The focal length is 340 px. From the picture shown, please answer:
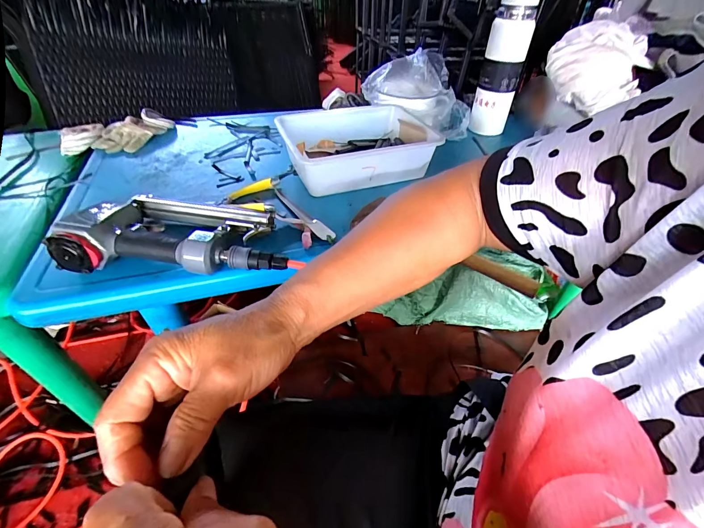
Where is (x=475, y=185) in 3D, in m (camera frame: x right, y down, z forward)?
(0.097, -0.062, 0.269)

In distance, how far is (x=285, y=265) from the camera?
0.43m

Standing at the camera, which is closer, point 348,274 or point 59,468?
point 348,274

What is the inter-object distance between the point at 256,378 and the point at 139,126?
803 millimetres

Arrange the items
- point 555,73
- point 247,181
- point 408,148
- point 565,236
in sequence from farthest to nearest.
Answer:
point 555,73 → point 247,181 → point 408,148 → point 565,236

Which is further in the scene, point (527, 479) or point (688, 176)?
point (527, 479)

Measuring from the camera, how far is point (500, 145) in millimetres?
874

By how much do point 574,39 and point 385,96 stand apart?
15.84 inches

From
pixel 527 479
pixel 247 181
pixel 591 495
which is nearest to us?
pixel 591 495

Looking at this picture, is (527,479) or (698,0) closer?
(527,479)

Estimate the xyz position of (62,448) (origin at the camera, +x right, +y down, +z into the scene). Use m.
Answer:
(-0.619, 0.394, 0.735)

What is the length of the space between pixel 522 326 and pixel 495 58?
0.70 metres

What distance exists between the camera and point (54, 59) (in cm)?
111.9

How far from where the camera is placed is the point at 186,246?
1.397 ft

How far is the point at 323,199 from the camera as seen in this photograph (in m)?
0.60

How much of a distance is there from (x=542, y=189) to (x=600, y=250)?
0.163 ft

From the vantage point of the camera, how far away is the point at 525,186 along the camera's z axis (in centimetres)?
22.7

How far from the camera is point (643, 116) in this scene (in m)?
0.18

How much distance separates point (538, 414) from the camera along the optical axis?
0.635 feet

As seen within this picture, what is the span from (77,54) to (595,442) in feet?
5.36

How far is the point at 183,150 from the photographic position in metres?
0.75

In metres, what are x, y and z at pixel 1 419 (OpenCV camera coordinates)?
(-0.832, 0.368, 0.815)

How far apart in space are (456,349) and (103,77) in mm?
1494
